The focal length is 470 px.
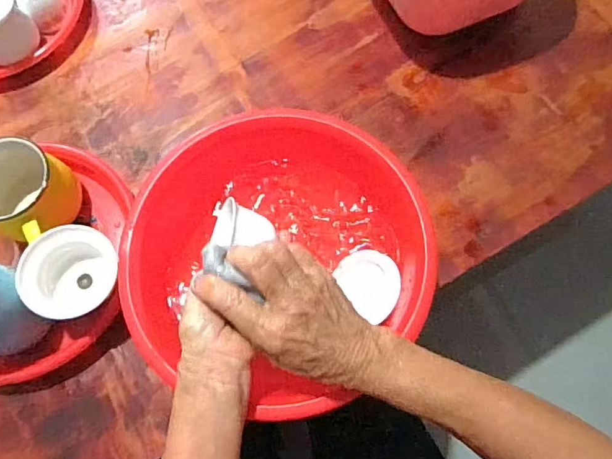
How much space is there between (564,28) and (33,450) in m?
0.763

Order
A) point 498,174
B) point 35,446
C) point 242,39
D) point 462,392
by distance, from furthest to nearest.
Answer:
point 242,39, point 498,174, point 35,446, point 462,392

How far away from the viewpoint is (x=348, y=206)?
1.647ft

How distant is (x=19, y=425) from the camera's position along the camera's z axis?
0.463m

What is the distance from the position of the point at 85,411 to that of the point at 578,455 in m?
0.427

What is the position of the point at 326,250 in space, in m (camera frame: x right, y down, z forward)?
(0.022, 0.022, 0.492)

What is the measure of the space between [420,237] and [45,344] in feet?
1.277

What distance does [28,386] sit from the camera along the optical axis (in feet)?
1.547

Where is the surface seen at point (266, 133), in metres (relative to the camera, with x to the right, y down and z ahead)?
(-0.040, -0.098, 0.481)

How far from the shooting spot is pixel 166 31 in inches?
24.31

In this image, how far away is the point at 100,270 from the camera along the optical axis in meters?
0.500

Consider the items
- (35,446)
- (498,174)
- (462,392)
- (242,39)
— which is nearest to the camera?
(462,392)

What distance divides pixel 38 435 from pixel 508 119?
605mm

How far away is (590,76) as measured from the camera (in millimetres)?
562

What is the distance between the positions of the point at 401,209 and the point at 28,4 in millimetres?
525

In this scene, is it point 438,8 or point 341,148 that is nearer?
point 341,148

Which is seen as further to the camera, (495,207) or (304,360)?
(495,207)

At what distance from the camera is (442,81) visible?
22.62 inches

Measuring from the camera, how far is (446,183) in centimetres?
52.9

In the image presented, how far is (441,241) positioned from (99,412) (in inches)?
15.45

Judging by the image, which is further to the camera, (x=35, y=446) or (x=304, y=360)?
(x=35, y=446)

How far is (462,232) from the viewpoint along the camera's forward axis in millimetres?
513

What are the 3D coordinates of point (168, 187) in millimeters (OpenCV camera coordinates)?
(-130, -40, 448)
